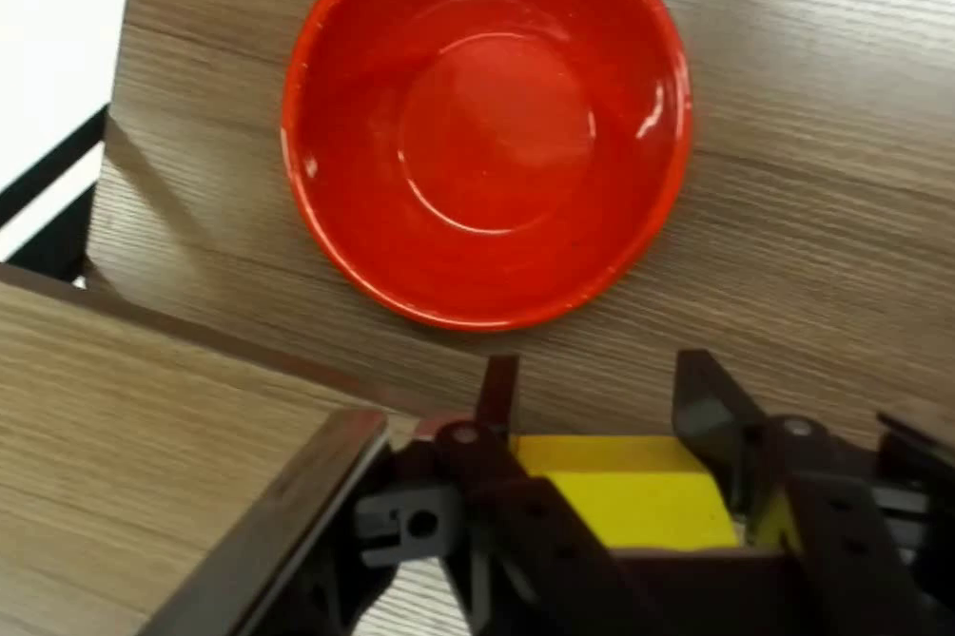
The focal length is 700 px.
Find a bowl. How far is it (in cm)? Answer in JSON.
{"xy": [486, 100], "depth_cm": 31.6}
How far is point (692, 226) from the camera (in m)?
0.316
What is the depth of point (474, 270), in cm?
31.8
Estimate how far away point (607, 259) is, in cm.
27.7
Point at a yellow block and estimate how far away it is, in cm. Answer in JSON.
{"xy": [638, 487], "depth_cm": 14.0}
